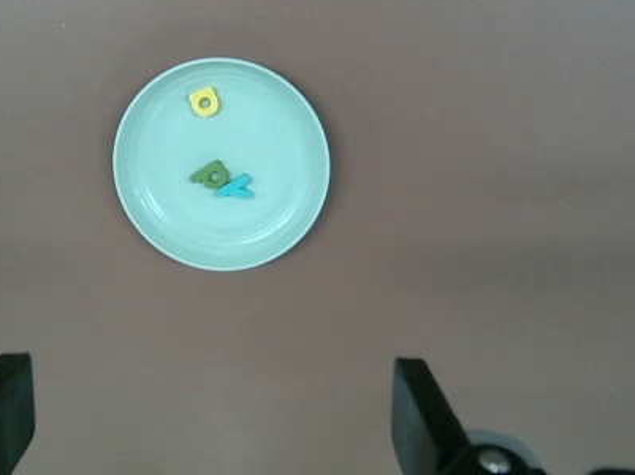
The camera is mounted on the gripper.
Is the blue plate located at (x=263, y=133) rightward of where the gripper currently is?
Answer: yes
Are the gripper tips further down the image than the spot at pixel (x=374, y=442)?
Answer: no
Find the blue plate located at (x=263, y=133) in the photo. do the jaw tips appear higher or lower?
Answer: lower
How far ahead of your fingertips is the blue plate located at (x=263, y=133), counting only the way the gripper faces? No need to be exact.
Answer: 41 cm
